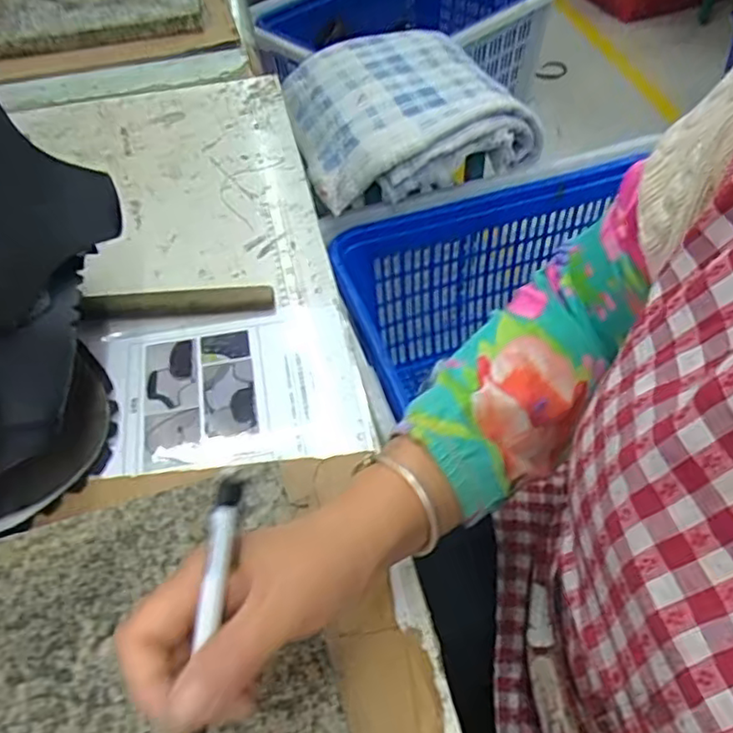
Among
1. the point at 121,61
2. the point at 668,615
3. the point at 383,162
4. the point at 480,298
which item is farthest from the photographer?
the point at 480,298

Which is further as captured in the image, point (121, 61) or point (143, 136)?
point (121, 61)

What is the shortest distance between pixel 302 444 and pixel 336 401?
0.153 feet

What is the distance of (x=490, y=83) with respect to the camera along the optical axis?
1222mm

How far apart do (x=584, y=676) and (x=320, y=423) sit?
0.244 metres

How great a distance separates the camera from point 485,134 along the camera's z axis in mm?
1144

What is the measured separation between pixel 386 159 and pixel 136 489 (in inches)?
32.04

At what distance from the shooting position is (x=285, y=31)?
1.855m

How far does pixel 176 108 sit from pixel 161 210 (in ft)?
0.687

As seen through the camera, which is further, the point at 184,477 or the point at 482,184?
the point at 482,184

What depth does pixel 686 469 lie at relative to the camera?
0.209 metres

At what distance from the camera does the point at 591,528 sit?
253 mm

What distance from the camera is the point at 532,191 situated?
4.099ft

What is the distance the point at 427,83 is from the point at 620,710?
3.877 feet

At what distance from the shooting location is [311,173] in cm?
114.8

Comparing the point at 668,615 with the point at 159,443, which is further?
the point at 159,443

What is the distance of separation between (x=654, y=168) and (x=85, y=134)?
2.199ft

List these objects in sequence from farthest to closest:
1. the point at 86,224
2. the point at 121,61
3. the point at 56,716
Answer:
1. the point at 121,61
2. the point at 86,224
3. the point at 56,716

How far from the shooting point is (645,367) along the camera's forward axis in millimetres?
246

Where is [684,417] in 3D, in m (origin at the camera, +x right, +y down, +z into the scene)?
(0.103, 0.016, 0.209)

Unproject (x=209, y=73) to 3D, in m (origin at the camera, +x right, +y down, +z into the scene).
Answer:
(-0.205, -0.384, 0.844)

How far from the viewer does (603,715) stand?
0.282 metres

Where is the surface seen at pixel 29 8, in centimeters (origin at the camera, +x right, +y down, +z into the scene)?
(-48.1, -51.1, 92.1)
